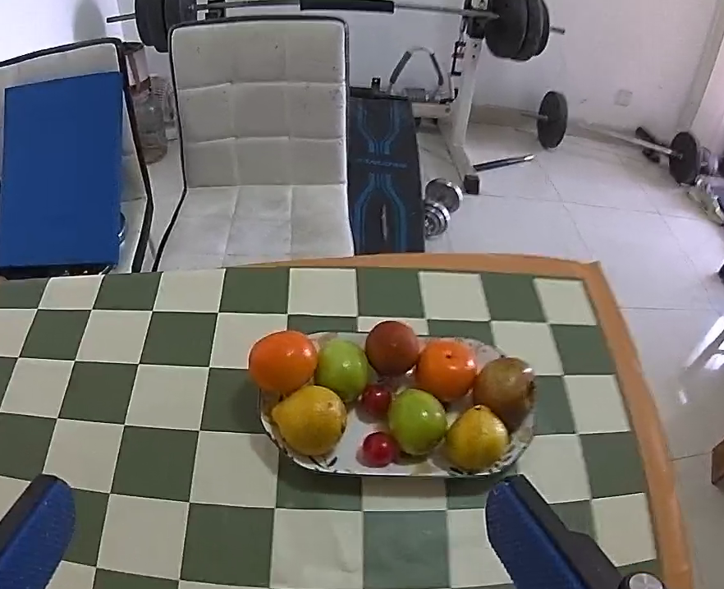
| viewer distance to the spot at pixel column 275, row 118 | 1120 millimetres |
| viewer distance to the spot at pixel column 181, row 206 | 1155 millimetres |
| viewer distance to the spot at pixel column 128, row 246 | 1059 millimetres |
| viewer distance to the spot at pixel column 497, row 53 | 1804 millimetres |
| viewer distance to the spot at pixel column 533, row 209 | 1994 millimetres |
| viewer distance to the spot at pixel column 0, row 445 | 419 millimetres |
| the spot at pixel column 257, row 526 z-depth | 411 millimetres |
